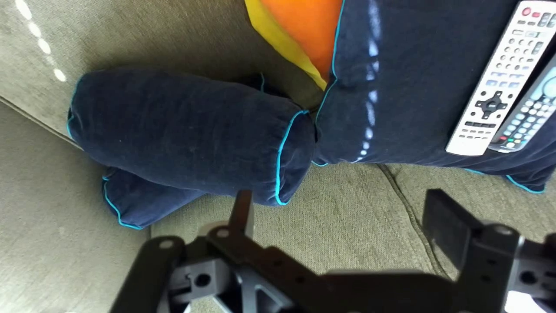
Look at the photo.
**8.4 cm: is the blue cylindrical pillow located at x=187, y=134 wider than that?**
Yes

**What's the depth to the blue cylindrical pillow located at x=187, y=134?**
Somewhere near 45.9 cm.

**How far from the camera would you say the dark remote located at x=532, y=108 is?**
I'd estimate 38.9 cm.

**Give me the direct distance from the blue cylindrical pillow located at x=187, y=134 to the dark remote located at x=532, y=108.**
Around 44.7 cm, point to point.

